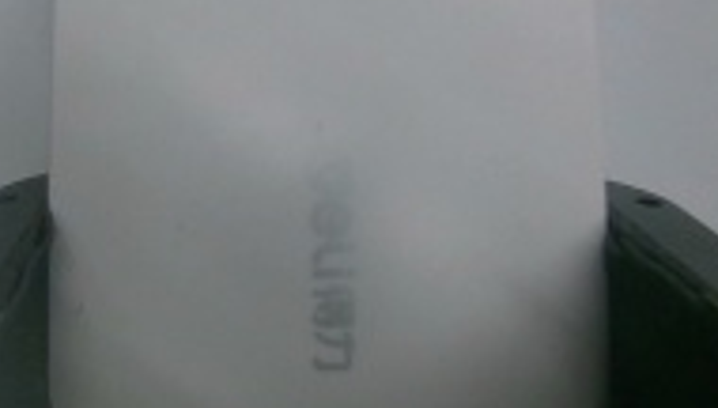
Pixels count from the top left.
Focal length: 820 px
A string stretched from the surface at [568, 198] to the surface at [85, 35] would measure 5.5 centimeters.
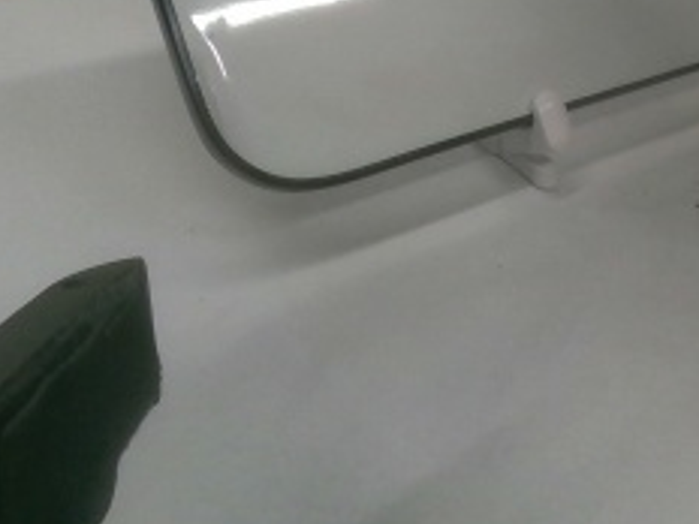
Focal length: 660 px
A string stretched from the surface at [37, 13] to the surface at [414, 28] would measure 22.3 centimeters.
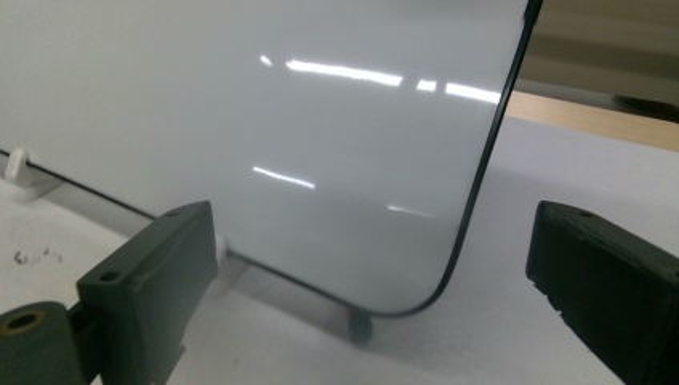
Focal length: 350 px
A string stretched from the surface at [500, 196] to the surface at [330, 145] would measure 14.4 centimeters.
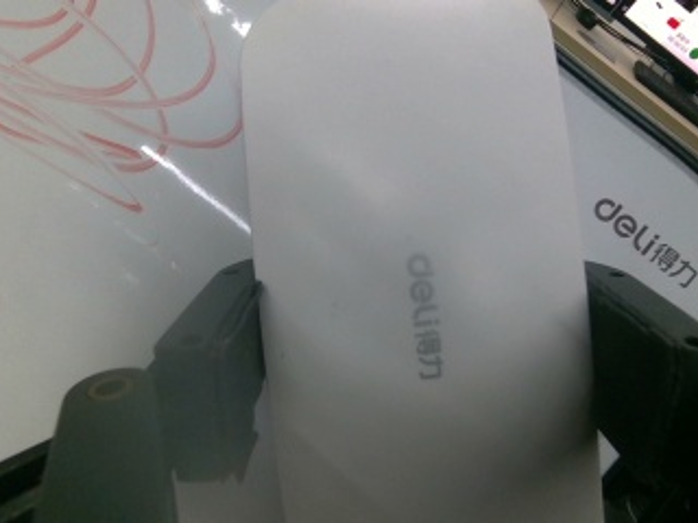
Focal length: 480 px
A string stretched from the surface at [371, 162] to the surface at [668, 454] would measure 6.6 centimeters.
